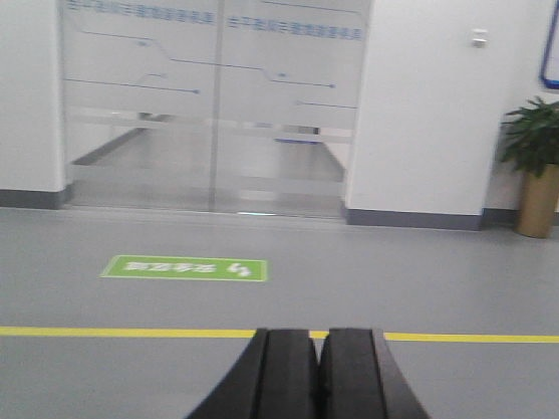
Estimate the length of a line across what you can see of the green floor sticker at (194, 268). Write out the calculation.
Physical size ≈ 76.4 cm
Opposite edges: (108, 265), (266, 271)
Apparent size = √((266 - 108)² + (271 - 265)²) = 158 px
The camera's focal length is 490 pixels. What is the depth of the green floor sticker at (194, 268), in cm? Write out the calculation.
Depth = focal length × physical size / apparent size = 490 × 76.4 / 158 = 236.9 cm
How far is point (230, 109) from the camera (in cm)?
311.7
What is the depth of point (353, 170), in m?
3.279
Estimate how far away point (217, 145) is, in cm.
317.1
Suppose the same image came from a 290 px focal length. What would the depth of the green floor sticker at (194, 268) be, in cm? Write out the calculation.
Depth = focal length × physical size / apparent size = 290 × 76.4 / 158 = 140.2 cm
